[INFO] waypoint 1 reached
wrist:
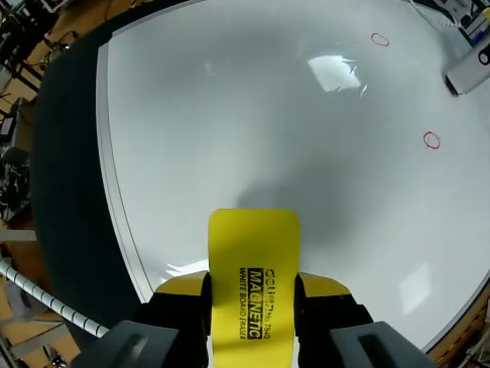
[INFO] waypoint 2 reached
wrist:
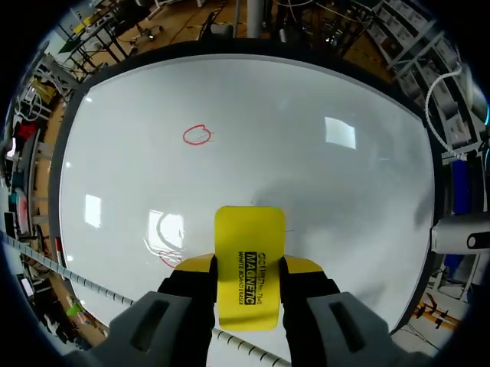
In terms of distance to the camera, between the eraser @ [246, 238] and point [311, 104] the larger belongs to point [311, 104].
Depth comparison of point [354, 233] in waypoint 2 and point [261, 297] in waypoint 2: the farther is point [354, 233] in waypoint 2.
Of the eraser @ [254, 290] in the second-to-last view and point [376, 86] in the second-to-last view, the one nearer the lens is the eraser @ [254, 290] in the second-to-last view.
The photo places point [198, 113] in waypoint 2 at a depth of 0.19 m.
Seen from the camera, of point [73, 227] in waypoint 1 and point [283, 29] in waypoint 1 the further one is point [283, 29] in waypoint 1.
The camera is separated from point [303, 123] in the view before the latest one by 0.18 m.
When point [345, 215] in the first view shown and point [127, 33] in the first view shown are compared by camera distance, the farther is point [127, 33] in the first view shown.
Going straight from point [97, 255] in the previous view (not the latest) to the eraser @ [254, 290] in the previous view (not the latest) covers 0.17 m.
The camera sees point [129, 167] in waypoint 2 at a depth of 0.18 m.
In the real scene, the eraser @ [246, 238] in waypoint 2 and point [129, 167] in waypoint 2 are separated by 0.19 m, point to point.
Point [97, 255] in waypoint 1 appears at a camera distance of 0.17 m.
